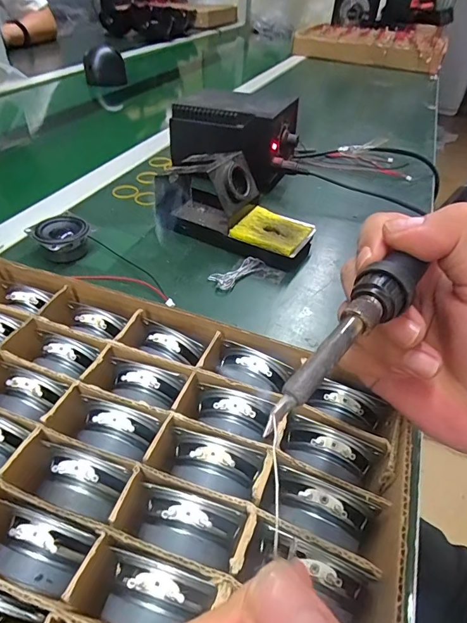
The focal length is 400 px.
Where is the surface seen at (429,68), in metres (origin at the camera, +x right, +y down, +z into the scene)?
(0.571, -0.705, 1.163)

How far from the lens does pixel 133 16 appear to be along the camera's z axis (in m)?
1.32

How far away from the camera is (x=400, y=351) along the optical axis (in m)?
0.17

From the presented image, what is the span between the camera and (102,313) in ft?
0.85

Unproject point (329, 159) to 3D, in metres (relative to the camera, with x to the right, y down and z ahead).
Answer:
(0.146, -0.233, 0.611)

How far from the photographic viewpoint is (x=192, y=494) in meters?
0.18

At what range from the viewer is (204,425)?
0.650 ft

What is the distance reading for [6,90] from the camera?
0.79 meters

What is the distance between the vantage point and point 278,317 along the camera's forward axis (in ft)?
1.12

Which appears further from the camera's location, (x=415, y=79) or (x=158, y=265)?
(x=415, y=79)

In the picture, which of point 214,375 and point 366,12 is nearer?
point 214,375

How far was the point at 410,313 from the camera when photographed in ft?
0.55

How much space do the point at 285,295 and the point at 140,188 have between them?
25.6 centimetres

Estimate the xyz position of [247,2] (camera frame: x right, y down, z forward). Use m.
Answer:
(0.054, -1.228, 1.592)

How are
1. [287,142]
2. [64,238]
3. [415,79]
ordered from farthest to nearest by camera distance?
[415,79]
[287,142]
[64,238]

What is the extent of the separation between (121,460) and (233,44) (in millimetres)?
1980

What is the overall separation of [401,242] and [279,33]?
1.90m

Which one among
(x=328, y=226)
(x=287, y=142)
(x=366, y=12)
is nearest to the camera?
(x=328, y=226)

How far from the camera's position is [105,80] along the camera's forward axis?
87.5 cm

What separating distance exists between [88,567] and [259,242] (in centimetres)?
29.6

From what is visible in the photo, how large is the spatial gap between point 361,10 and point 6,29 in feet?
3.98

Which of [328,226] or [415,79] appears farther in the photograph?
[415,79]

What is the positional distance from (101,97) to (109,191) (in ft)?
1.81
